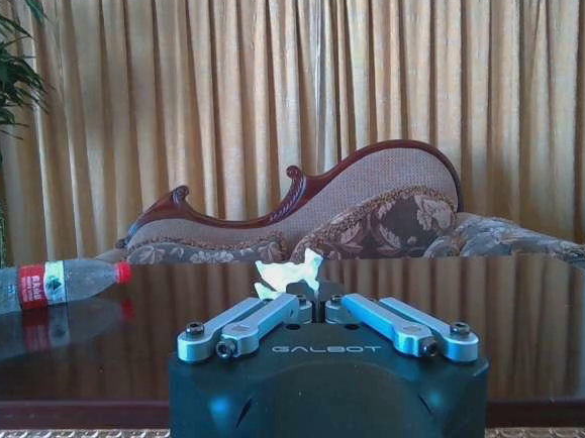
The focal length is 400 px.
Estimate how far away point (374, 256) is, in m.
1.625
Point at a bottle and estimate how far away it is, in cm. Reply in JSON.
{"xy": [5, 291], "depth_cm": 52.3}
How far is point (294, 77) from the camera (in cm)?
236.7
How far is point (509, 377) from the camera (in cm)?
35.1
